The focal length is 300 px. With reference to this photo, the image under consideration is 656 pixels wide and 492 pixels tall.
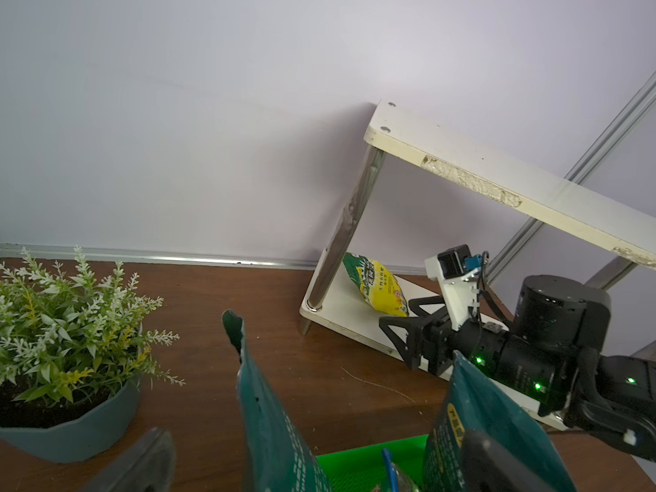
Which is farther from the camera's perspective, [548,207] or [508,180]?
[508,180]

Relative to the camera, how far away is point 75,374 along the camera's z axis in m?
0.212

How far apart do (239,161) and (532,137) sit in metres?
0.600

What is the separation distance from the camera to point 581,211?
1.283 ft

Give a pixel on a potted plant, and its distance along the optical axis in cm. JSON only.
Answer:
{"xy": [57, 328], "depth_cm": 22.8}

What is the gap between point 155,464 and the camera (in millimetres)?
76

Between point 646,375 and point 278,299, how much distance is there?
1.597 ft

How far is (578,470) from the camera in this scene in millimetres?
521

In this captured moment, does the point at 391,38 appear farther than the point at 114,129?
Yes

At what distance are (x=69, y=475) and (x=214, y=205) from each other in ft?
1.296

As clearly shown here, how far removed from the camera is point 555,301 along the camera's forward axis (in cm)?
27.6

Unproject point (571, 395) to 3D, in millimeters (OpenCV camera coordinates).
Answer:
(228, 132, 286)

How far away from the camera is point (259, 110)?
1.537 feet

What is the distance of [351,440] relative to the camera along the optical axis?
42.2 centimetres

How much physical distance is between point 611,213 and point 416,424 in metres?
0.404

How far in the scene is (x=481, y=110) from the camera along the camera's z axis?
0.586 meters

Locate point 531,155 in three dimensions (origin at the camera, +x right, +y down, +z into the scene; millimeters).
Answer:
(444, -184, 692)

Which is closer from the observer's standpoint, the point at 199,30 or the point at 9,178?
the point at 199,30
